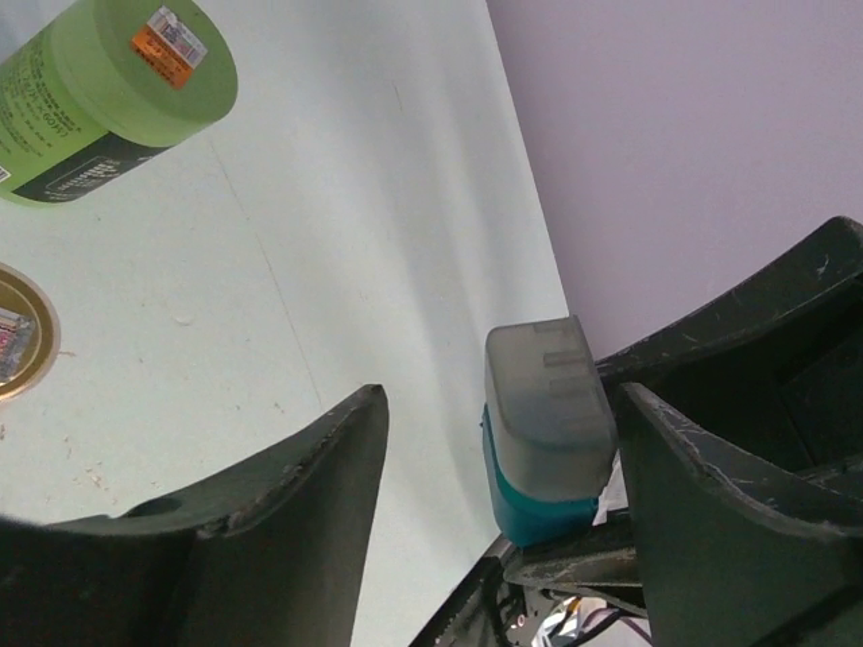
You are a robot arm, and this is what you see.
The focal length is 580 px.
### How far does the camera sit from the green bottle? Tell me briefly.
It's roughly 7.0 in from the lens.

### Is the green bottle rightward of where the gripper currently is? Reply YES or NO.
NO.

